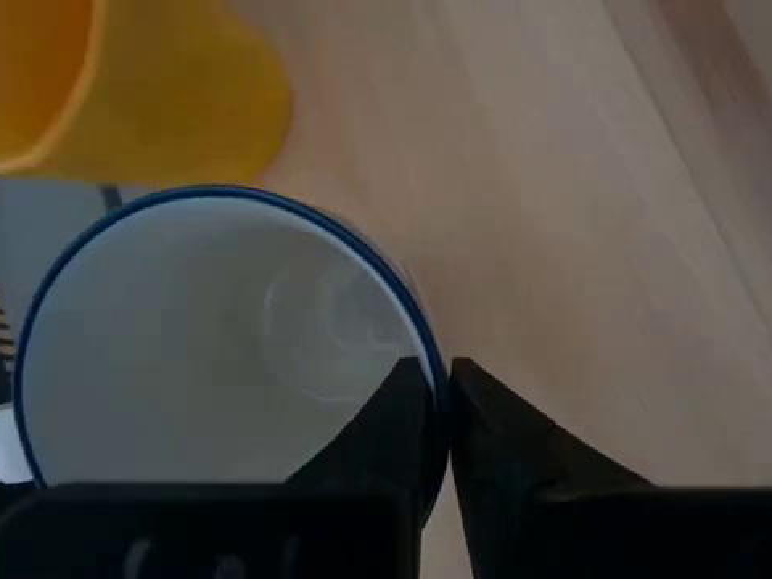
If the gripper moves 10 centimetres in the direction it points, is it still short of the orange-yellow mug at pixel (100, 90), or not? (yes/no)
no
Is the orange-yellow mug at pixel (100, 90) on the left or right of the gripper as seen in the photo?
left
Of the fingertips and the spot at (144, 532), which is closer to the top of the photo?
the fingertips
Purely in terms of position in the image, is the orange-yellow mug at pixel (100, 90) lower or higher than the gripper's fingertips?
higher
